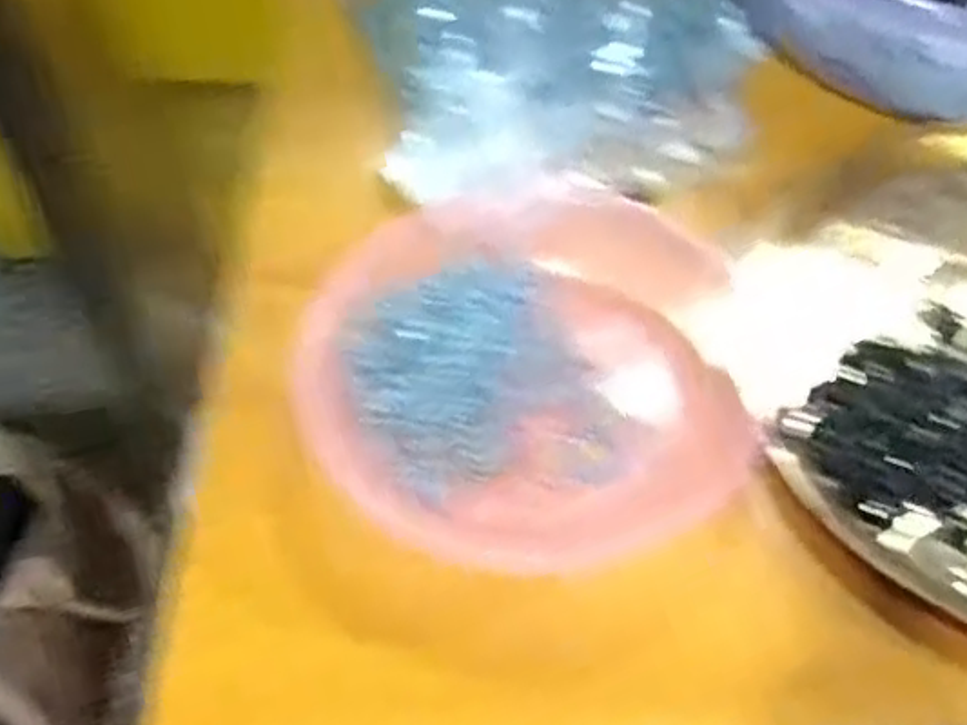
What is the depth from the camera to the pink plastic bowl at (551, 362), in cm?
46.3
